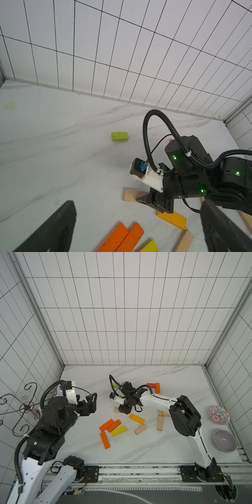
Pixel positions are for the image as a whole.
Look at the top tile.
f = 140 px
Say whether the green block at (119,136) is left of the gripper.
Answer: yes
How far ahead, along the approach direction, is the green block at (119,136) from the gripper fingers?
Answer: 385 mm in the pointing direction.
